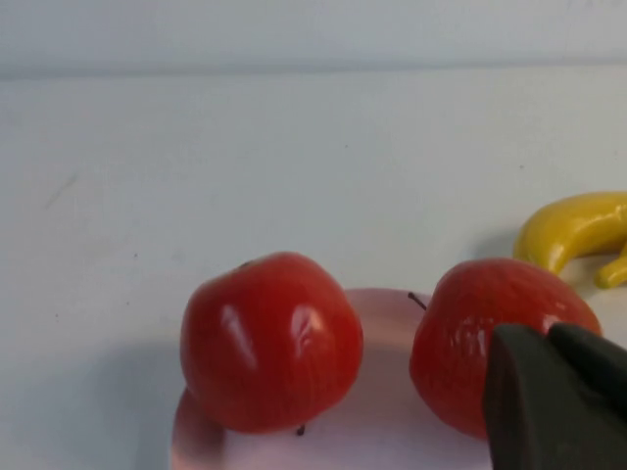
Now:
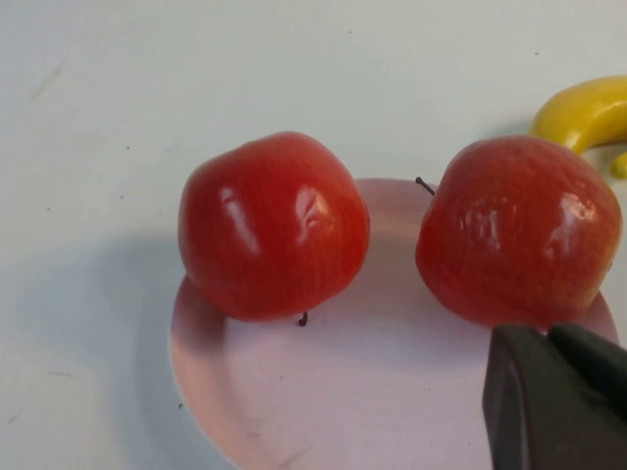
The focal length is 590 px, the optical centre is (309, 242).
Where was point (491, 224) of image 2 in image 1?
[479, 343]
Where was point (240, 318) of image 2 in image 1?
[239, 431]
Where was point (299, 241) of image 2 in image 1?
[294, 358]
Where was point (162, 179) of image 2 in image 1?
[165, 287]
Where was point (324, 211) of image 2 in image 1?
[319, 328]
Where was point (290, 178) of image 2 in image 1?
[288, 297]
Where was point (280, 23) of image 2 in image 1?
[281, 137]
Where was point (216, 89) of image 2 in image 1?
[220, 199]
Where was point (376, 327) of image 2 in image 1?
[373, 440]
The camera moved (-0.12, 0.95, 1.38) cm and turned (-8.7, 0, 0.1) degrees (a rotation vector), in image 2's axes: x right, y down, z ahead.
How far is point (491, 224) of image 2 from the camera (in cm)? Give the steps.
Same point in image 1: (479, 343)
Lens distortion: small
Without the rotation = (479, 343) rotated by (8.7, 0, -0.1) degrees = (477, 252)
Parallax in y = 252 - 224 = 28 px
Pixels from centre = 252 - 242 = 10 px
Depth = (focal length * move down - pixels from centre * move ahead) / parallax = (590 * 0.95 - 10 * 1.38) / 28 = (560.5 - 13.8) / 28 = 546.7 / 28 = 19.5 cm
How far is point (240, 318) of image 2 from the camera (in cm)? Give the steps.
Same point in image 1: (239, 431)
Lens distortion: small
Without the rotation = (239, 431) rotated by (8.7, 0, -0.1) degrees = (242, 336)
Parallax in y = 336 - 318 = 18 px
Pixels from centre = 336 - 242 = 94 px
Depth = (focal length * move down - pixels from centre * move ahead) / parallax = (590 * 0.95 - 94 * 1.38) / 18 = (560.5 - 129.72) / 18 = 430.78 / 18 = 23.9 cm
